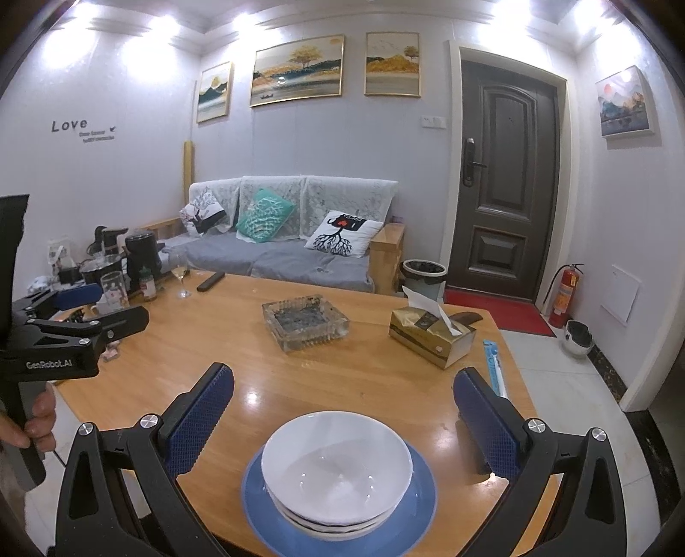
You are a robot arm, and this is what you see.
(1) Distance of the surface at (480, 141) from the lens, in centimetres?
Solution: 157.8
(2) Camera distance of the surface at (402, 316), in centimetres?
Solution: 53.2
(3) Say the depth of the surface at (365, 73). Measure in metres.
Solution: 1.431
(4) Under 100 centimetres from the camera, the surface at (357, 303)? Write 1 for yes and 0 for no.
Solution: 1
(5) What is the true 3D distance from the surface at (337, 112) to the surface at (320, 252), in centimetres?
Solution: 108.4
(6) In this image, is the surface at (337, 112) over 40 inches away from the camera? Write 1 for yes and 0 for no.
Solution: 1
